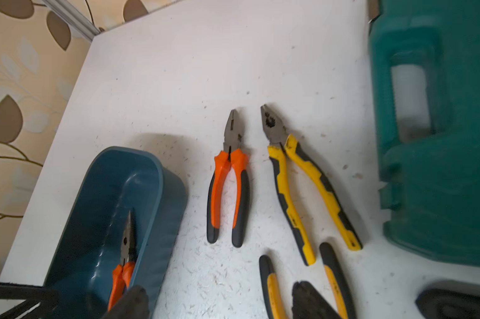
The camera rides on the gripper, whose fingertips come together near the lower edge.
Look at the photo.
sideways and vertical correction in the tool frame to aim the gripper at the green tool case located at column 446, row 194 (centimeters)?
Right by 14.0 cm, up by 2.1 cm
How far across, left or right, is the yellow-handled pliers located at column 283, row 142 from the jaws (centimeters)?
Right by 7.0 cm
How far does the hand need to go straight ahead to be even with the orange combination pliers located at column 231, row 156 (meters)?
Roughly 0.180 m
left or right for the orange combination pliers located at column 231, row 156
Right
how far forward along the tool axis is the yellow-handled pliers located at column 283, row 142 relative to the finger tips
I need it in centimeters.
Roughly 16.6 cm
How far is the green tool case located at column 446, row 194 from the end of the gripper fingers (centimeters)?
Roughly 15.1 cm
